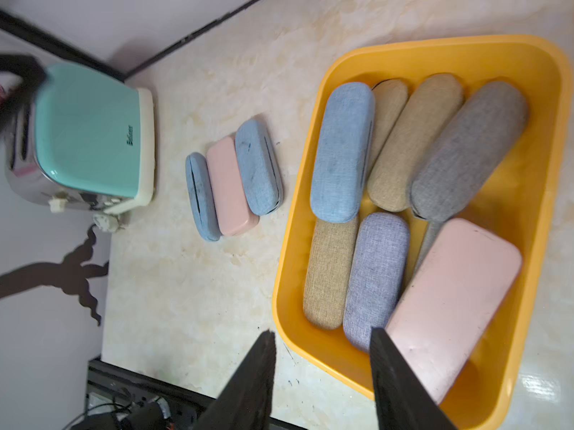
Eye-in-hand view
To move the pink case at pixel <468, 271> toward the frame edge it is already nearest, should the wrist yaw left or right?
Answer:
Left.
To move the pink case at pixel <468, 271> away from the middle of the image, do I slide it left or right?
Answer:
Right.
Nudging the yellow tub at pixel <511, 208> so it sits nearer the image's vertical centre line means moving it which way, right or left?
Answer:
Left.
